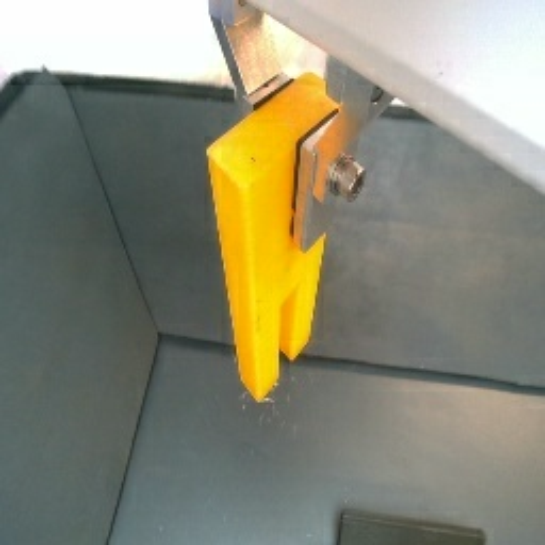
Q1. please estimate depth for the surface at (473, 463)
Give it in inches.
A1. 13.2 in

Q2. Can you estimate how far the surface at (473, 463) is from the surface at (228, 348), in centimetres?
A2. 27.1 cm

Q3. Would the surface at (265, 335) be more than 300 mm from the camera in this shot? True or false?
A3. false

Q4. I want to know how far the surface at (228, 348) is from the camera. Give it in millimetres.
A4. 387 mm

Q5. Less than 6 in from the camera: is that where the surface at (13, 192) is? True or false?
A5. false

